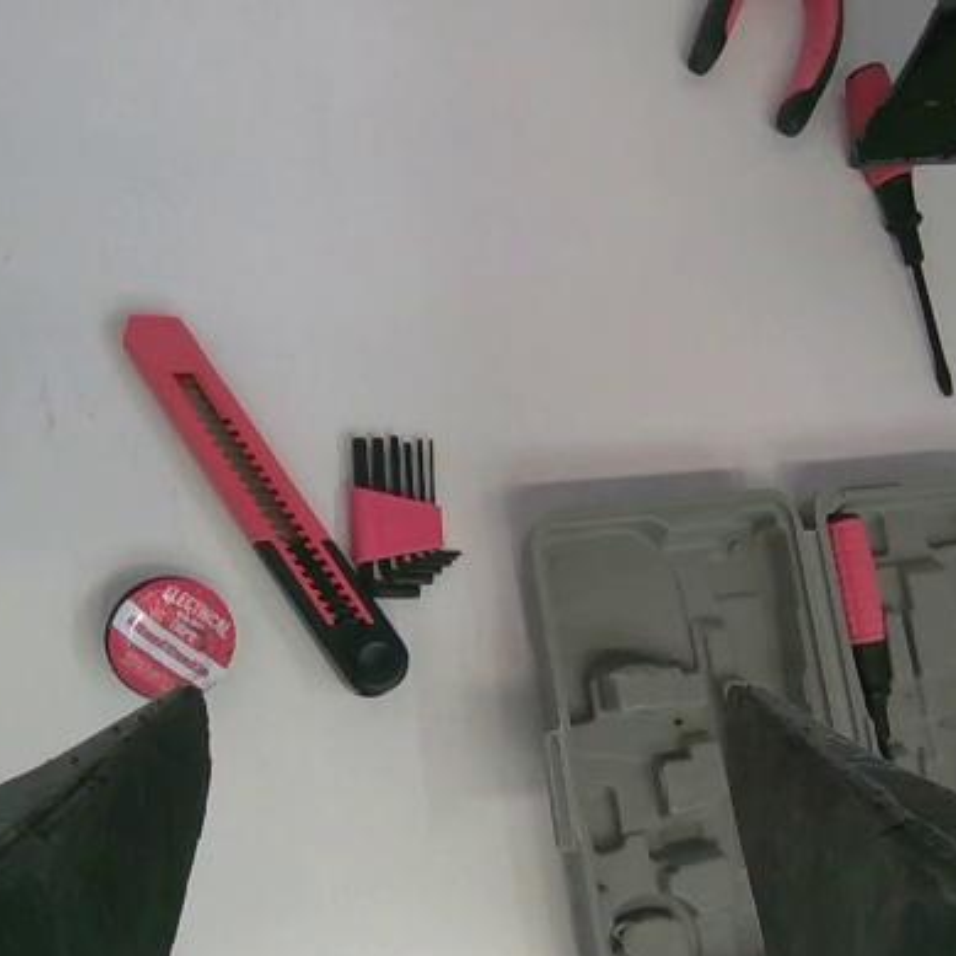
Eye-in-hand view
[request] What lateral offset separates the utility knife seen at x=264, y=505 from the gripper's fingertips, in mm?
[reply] 73 millimeters left
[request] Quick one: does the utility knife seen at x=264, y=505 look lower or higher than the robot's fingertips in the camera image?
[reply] higher
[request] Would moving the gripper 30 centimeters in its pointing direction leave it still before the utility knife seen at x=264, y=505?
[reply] no
